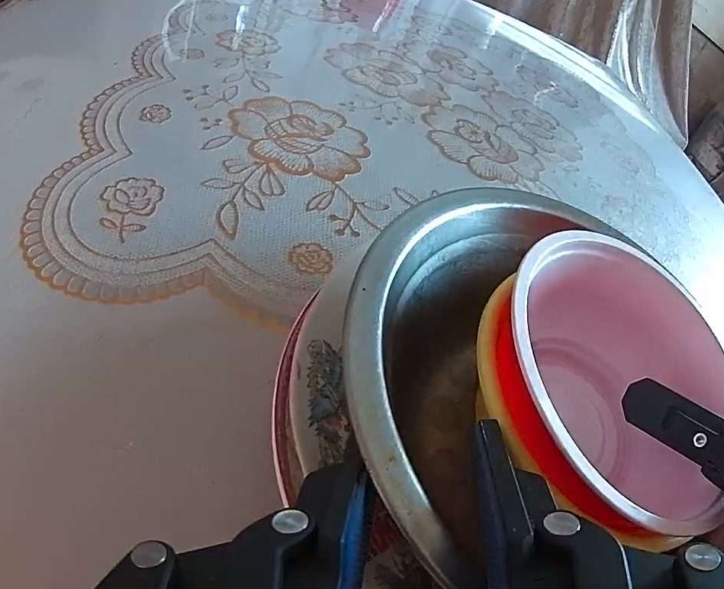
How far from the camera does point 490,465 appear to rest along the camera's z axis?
0.09m

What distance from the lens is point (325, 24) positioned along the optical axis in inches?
16.32

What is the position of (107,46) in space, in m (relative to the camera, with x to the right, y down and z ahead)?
(-0.203, -0.188, 0.286)

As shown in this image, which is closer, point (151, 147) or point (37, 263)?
point (37, 263)

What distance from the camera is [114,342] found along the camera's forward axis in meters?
0.16

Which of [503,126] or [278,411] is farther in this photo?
[503,126]

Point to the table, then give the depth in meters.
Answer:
[48, 349], 0.151 meters

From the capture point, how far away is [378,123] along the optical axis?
318 millimetres

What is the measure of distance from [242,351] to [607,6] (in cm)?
187.7

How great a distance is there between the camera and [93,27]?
0.30 m

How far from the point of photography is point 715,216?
1.612ft

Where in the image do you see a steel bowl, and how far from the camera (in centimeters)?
[413, 325], 14.9 centimeters

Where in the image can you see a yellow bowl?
[490, 341]

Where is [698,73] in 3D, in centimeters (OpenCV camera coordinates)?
(180.1, -126.0, 188.4)

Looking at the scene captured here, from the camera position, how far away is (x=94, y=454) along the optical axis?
13.6cm

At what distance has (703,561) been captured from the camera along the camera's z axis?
0.172 ft

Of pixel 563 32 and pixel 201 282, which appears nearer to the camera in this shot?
pixel 201 282

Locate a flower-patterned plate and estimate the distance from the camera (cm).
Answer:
[315, 386], 13.6 cm

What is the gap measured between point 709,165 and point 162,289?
9.101ft

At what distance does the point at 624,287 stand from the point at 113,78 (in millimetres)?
326

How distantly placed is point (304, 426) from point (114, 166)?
0.18 meters
